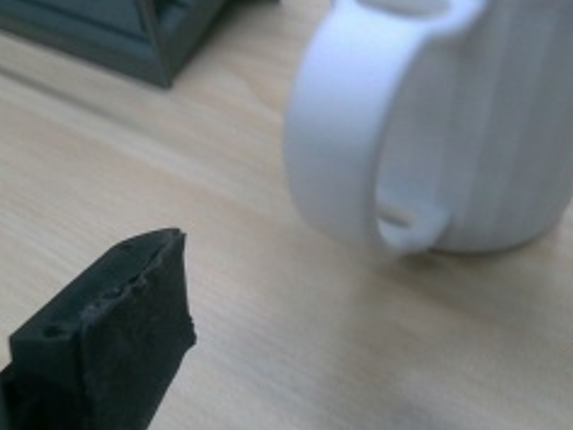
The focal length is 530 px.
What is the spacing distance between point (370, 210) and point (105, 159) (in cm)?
13.7

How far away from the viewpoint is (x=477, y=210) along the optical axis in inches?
5.73

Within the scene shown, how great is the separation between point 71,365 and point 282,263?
0.110 meters

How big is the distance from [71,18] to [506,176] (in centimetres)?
21.6

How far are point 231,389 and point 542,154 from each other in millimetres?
103

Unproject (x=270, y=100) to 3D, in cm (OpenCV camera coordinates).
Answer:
(-0.6, -4.9, 23.0)

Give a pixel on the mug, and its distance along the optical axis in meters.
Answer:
(503, 83), 0.114 meters

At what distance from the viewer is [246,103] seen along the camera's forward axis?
0.755ft

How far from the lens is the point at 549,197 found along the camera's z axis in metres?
0.148

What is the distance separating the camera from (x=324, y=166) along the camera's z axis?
0.348 feet

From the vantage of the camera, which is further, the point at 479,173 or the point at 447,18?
the point at 479,173

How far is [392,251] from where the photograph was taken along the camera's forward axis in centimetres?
12.6

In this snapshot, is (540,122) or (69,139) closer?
(540,122)

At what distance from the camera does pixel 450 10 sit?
10.1 cm

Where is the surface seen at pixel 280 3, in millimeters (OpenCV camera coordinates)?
(-3, -114, 287)

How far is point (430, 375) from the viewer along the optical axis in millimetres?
141

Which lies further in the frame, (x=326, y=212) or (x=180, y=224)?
(x=180, y=224)

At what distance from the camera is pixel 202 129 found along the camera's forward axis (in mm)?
220
